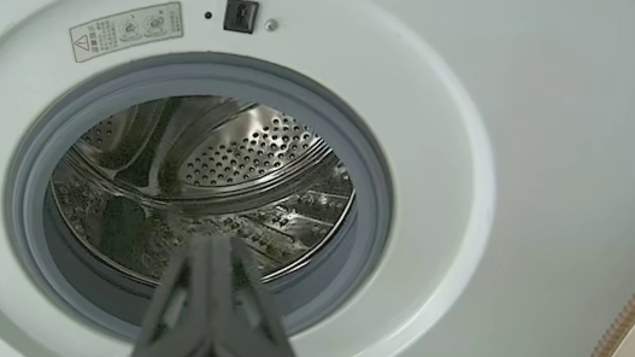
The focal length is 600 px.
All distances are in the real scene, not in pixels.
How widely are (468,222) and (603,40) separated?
0.590 ft

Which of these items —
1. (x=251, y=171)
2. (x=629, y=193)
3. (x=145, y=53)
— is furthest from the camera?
(x=251, y=171)

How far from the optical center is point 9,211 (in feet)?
1.582

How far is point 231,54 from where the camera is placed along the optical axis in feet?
1.460

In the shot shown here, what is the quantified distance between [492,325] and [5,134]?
1.623 ft

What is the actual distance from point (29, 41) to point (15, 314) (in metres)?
0.302

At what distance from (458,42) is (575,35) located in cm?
8.1

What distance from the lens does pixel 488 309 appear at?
61.7 cm

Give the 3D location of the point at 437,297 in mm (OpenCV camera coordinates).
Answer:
(114, 117, 610)

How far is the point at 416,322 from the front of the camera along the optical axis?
0.628 m

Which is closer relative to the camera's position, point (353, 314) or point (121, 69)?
point (121, 69)

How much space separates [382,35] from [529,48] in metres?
0.102

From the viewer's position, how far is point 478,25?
0.439 meters

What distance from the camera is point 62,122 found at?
0.443 m

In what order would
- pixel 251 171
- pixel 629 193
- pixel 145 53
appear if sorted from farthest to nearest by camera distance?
1. pixel 251 171
2. pixel 629 193
3. pixel 145 53

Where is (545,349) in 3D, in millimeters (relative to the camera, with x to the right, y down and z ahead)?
(235, 181, 669)

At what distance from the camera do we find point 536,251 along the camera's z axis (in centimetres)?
57.8

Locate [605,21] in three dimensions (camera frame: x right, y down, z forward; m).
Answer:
(0.192, -0.106, 0.454)

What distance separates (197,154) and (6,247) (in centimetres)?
43.9

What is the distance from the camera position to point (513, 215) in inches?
21.56

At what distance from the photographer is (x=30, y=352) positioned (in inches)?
22.71

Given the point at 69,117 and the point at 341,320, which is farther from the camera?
the point at 341,320

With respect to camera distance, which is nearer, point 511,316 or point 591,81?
point 591,81
